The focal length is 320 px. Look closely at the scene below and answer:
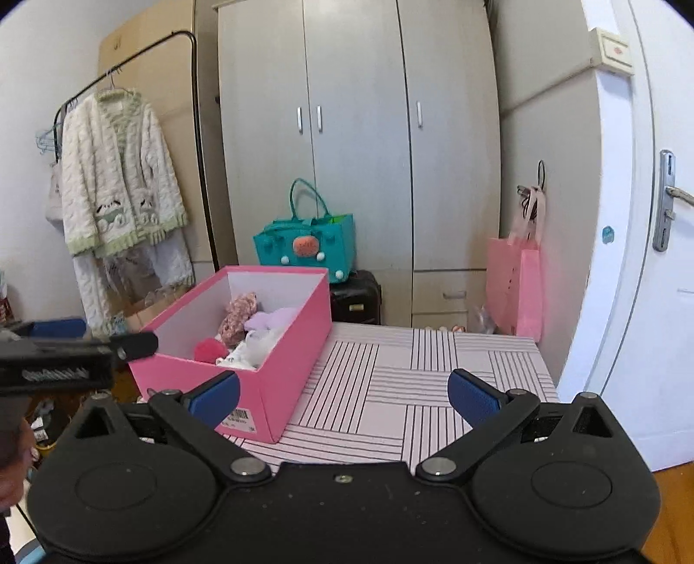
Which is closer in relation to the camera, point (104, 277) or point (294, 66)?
point (294, 66)

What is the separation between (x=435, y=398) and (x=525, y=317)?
525 millimetres

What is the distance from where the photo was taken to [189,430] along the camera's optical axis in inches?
2.61

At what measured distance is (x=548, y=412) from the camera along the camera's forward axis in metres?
0.08

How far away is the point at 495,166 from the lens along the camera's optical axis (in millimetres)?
1036

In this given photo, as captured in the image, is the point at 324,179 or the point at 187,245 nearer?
the point at 324,179

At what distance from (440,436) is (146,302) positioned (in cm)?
135.1

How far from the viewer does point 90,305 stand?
952 millimetres

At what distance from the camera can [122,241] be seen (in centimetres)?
98.1

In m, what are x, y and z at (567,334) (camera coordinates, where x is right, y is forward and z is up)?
(0.523, 0.619, -0.078)

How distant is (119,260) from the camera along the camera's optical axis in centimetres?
143.3

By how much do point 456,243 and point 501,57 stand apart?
799mm

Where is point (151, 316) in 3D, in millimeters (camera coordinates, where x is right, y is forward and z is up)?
(-803, 1190, -65)

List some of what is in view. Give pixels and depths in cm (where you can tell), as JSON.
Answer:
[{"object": "red pompom", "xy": [209, 349], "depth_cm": 45.9}, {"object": "pink bag", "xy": [516, 286], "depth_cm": 78.4}, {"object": "white door", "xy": [659, 260]}, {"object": "pink open box", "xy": [295, 347], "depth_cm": 39.3}, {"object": "striped table", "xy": [412, 382], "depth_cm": 43.3}, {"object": "black case", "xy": [356, 297], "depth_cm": 106.9}]

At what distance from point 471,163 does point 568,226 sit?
54.9cm

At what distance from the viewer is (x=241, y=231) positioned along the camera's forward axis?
1229 mm

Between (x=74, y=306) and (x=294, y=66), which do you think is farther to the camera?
(x=74, y=306)

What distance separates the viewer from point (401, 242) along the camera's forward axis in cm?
119.7
